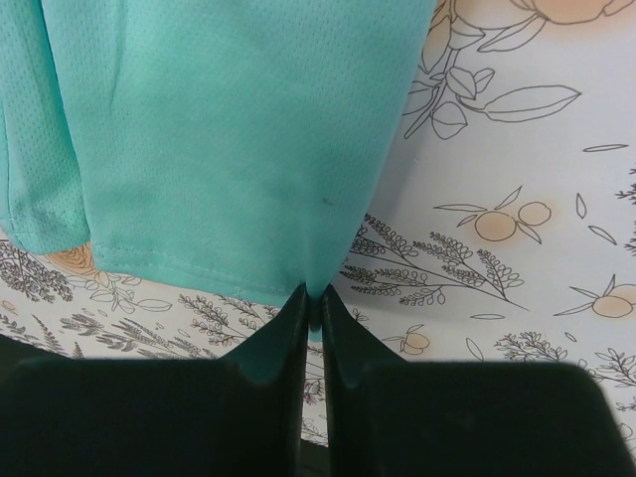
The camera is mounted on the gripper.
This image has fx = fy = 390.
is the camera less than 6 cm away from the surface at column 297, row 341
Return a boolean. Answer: False
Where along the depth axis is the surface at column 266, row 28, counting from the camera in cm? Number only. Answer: 9.5
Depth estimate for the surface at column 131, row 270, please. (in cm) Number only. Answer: 15.4
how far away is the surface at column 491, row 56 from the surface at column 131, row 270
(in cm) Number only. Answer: 14.2
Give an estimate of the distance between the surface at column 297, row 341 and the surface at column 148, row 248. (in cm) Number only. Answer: 7.9
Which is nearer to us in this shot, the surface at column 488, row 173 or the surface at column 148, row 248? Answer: surface at column 488, row 173
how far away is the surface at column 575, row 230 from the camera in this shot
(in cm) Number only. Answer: 11.0
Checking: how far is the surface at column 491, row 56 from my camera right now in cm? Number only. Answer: 9.0
